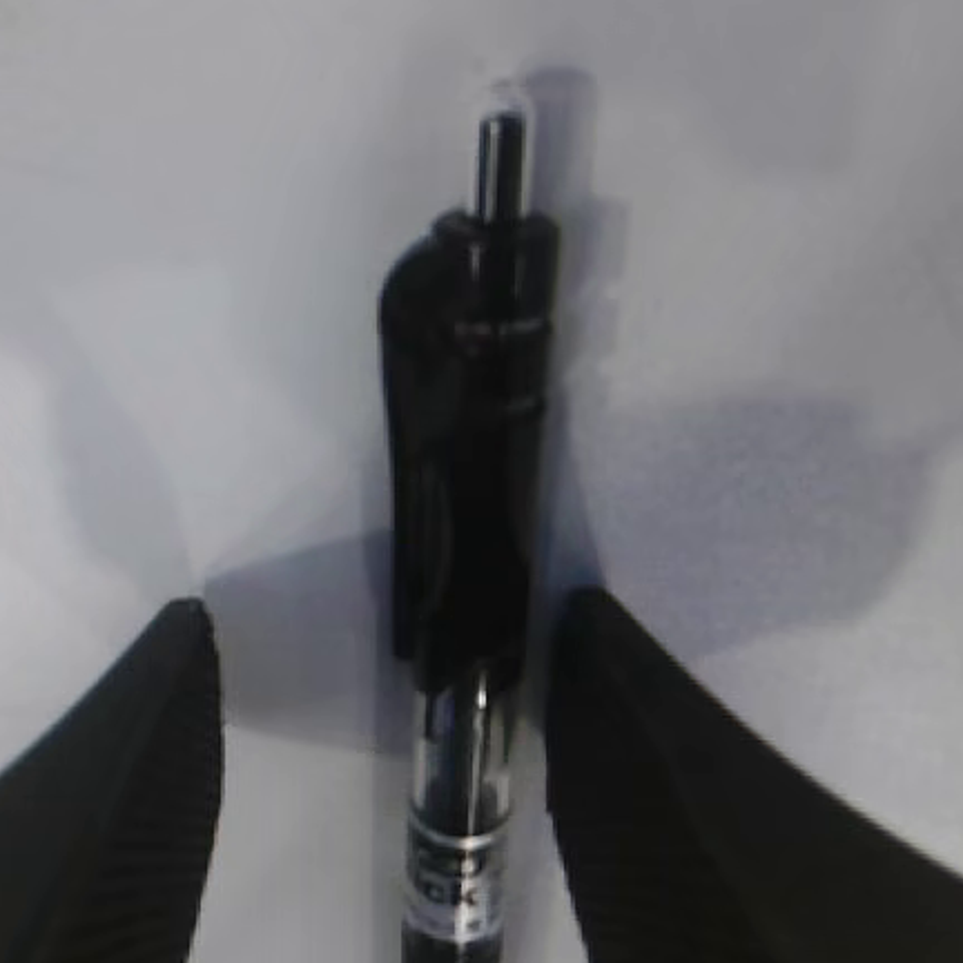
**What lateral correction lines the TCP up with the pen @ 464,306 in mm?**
right 8

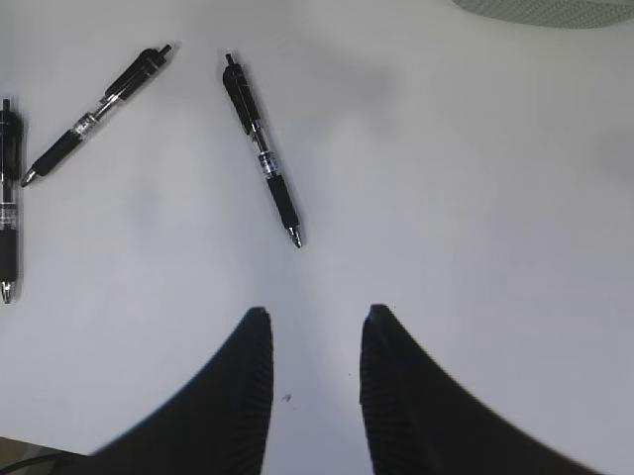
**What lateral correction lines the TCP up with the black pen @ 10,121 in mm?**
left 213

